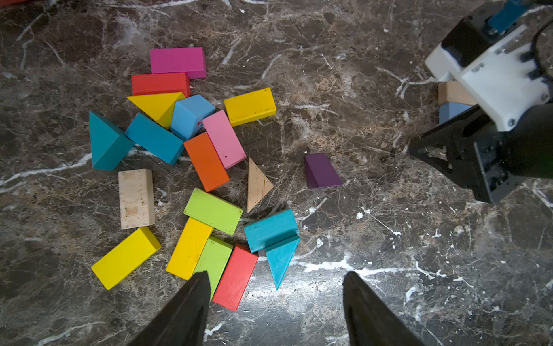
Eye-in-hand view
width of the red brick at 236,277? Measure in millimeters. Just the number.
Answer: 29
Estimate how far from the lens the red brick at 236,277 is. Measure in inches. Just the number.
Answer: 8.5
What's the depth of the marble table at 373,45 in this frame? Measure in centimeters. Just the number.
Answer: 27.7
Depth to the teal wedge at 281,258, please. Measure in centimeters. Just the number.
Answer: 20.9
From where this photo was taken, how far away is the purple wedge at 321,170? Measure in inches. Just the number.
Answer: 9.0
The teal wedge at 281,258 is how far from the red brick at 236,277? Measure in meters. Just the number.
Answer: 0.055
